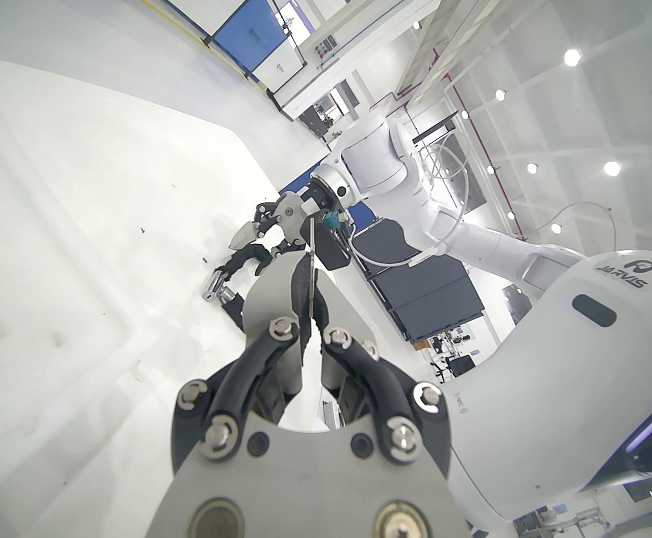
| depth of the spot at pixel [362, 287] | 13.7 ft |
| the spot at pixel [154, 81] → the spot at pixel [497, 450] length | 8.7 ft |
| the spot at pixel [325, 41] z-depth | 14.7 ft |
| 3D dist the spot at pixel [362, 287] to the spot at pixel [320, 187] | 12.9 ft |
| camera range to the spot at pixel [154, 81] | 5.7 ft |
